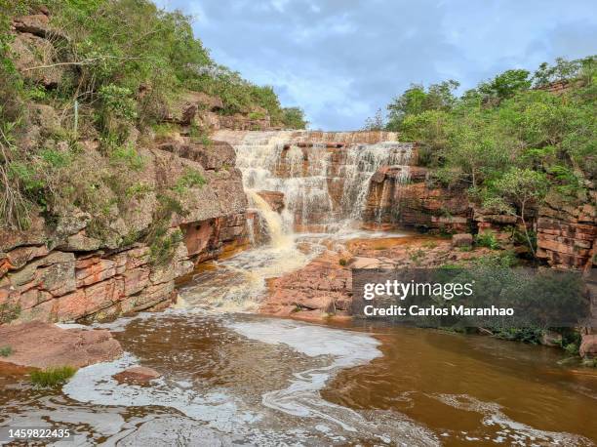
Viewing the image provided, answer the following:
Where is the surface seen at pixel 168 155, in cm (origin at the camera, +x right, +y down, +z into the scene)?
(-435, -226, 1435)

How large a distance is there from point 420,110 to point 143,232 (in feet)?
78.5

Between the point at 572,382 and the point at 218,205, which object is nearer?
the point at 572,382

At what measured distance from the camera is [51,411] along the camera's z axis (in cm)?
534

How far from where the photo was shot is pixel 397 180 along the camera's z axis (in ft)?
66.4

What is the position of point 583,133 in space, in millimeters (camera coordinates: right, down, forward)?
(9742, -3081, 14680)

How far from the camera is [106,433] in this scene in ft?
16.1

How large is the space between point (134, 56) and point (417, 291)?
13.1 metres

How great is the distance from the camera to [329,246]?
1797cm

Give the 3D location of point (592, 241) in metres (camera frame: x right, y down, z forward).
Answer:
(7.97, 0.49, 11.66)

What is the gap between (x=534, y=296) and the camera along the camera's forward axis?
11.3 metres

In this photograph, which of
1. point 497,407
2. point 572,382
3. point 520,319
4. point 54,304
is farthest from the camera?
point 520,319

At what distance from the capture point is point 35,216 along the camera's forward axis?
923 cm

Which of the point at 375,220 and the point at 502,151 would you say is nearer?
the point at 502,151

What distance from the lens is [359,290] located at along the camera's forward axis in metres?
14.5

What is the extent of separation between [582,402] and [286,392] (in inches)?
189

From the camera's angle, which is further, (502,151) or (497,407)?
(502,151)

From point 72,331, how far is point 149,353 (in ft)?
5.02

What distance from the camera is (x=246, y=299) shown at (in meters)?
14.0

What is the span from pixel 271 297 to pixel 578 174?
33.0ft

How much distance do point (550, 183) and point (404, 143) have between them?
9201 millimetres

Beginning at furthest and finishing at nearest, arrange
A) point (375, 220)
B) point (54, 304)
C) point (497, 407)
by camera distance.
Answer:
point (375, 220), point (54, 304), point (497, 407)

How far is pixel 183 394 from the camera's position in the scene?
6.32 metres
